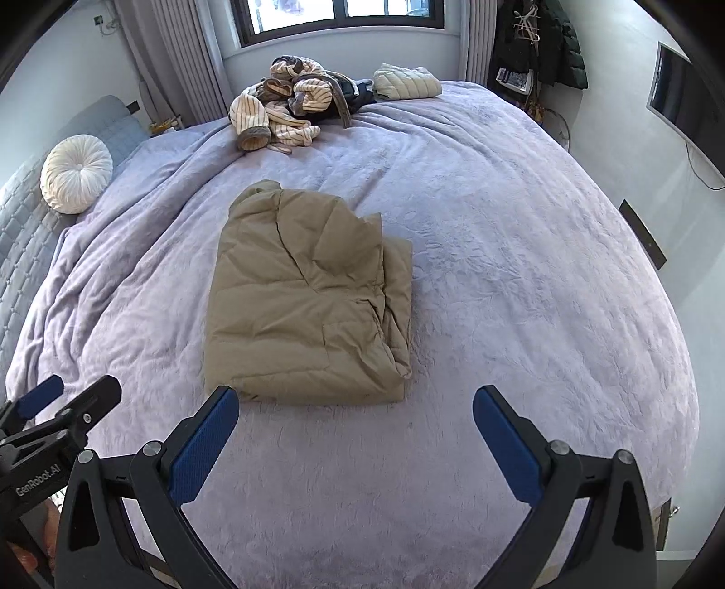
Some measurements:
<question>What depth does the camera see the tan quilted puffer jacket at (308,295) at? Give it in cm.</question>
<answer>approx. 34.4 cm</answer>
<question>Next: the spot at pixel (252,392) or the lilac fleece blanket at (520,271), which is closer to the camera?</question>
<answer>the spot at pixel (252,392)</answer>
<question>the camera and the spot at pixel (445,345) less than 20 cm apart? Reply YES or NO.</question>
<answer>NO</answer>
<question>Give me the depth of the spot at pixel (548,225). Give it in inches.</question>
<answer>approx. 18.9 in</answer>
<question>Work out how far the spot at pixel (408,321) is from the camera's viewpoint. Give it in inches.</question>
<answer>approx. 14.1 in</answer>
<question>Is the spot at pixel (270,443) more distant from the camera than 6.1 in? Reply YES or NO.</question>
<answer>YES</answer>
